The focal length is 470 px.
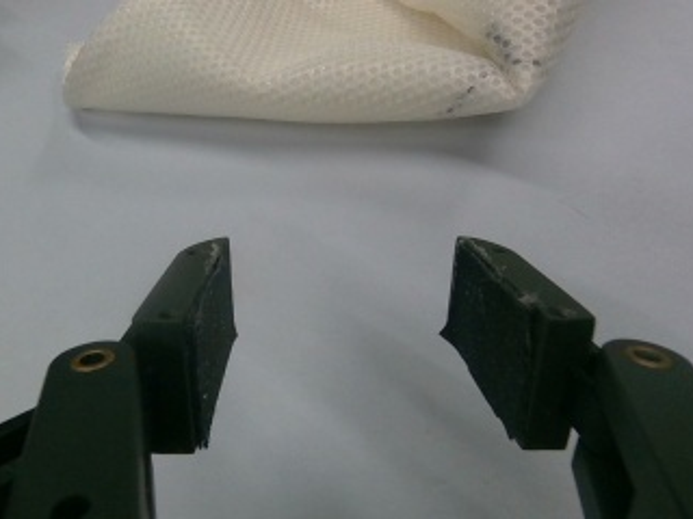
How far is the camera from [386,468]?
0.420 feet

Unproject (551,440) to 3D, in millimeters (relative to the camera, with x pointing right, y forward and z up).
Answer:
(33, 79, -30)

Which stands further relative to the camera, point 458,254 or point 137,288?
point 137,288

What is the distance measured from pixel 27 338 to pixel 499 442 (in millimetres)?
160

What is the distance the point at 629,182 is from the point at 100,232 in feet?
0.640

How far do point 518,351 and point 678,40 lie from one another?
188mm

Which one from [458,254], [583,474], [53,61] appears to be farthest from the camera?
[53,61]

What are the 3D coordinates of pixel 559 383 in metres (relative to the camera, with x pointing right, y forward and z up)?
(0.034, 0.076, -0.020)

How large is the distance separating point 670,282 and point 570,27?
9.1cm

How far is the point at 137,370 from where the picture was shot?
0.218 ft

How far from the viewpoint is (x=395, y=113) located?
17.4 cm

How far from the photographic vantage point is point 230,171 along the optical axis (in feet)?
0.621

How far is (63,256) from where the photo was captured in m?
0.177

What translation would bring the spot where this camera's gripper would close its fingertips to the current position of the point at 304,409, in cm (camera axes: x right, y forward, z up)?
(-1.4, 2.5, -3.6)

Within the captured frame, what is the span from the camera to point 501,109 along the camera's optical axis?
0.169m

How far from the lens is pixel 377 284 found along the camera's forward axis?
0.512ft

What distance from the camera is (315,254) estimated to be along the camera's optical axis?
0.165m

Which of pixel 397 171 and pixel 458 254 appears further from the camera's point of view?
pixel 397 171

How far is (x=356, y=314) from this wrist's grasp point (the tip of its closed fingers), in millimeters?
40

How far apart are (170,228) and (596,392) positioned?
0.153 m

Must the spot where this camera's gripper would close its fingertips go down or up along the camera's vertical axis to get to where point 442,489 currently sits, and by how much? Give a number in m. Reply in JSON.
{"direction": "down", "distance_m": 0.052}

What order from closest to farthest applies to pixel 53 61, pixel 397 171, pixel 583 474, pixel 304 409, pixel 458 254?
pixel 583 474
pixel 458 254
pixel 304 409
pixel 397 171
pixel 53 61

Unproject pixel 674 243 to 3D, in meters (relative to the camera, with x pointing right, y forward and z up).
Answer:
(0.101, 0.152, 0.005)

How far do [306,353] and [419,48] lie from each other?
11.3 centimetres

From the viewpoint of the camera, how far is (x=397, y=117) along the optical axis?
177 mm

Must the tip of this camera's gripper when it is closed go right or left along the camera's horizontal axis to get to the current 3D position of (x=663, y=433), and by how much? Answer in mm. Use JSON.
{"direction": "right", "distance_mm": 37}
